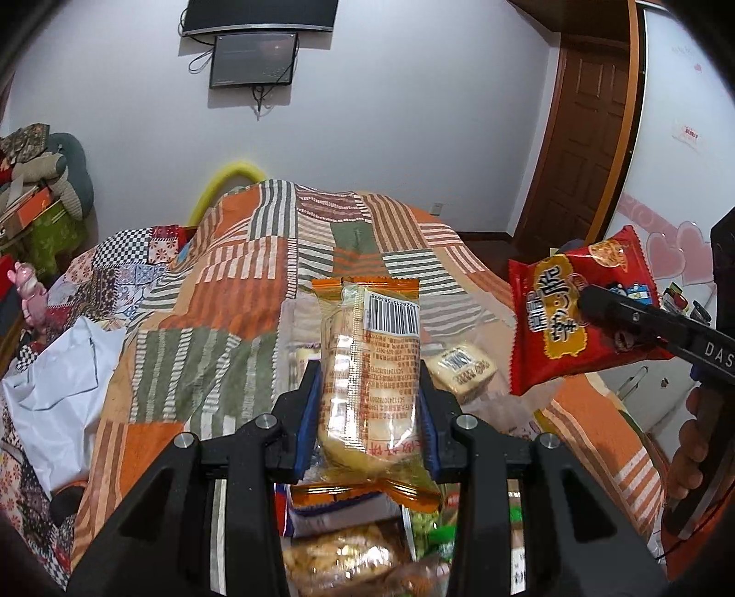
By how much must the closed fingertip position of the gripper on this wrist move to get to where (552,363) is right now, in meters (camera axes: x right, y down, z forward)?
(0.108, 0.004, 0.005)

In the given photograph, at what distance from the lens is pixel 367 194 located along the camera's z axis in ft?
2.68

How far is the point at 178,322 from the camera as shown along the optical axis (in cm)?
30.0

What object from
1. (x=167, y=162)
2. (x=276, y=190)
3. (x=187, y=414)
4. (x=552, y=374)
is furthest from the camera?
(x=167, y=162)

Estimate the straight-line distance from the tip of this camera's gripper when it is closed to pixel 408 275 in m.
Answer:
0.45

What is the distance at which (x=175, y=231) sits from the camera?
740mm

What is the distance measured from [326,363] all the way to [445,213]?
2006 millimetres

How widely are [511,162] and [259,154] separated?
1.79 metres

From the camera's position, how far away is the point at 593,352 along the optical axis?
0.394 feet

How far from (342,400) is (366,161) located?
63.09 inches

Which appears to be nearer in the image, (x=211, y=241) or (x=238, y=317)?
(x=238, y=317)

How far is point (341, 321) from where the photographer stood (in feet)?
0.36

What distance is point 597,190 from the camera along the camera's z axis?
1327 millimetres

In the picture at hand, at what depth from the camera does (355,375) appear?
0.10 m

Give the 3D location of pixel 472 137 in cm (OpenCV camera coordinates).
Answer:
(69.0, -106.3, 157.5)

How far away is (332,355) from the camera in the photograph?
0.10 meters

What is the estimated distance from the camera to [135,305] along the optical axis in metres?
0.60

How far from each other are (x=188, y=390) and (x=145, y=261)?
70.6 cm

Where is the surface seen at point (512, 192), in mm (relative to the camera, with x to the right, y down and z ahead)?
(1189, -864, 2004)

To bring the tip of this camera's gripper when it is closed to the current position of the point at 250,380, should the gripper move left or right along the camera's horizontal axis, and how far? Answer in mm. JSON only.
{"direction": "left", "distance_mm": 123}

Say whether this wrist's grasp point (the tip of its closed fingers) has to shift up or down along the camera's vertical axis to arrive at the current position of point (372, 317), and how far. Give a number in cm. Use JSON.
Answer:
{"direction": "up", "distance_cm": 2.6}

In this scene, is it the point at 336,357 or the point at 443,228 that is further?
the point at 443,228

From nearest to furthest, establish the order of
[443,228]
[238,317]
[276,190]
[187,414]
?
[187,414], [238,317], [276,190], [443,228]

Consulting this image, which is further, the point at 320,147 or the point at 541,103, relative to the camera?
the point at 541,103

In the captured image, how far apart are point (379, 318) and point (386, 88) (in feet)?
5.20

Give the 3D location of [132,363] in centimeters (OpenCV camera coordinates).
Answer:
(-29.7, 8.4, 25.5)

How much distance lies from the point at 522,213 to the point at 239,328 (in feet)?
7.75
